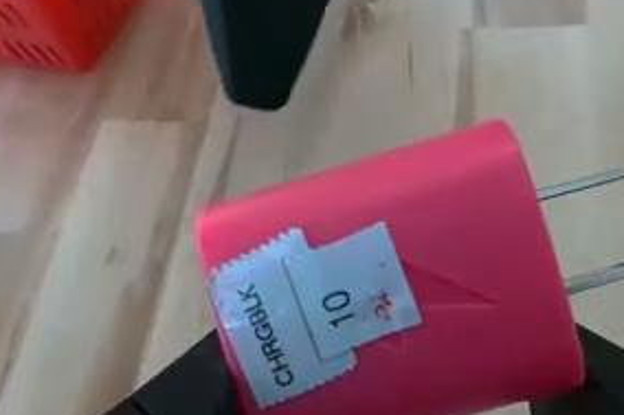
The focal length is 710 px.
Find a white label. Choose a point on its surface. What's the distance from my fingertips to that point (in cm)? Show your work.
Where the fingertips would meet: pixel (396, 355), depth ≈ 11.0 cm
White label: pixel (348, 273), depth ≈ 7.8 cm
Forward = object depth - fingertip depth = 7.8 - 11.0 = -3.2 cm
Right of the fingertips ≈ -0.8 cm
Down from the fingertips ≈ -1.4 cm
Distance = √(forward² + right² + down²) = √((-3.2)² + (-0.8)² + (-1.4)²) = 3.6 cm
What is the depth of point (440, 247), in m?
0.077
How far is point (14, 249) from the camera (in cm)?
24.7
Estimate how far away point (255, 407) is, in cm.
7.9
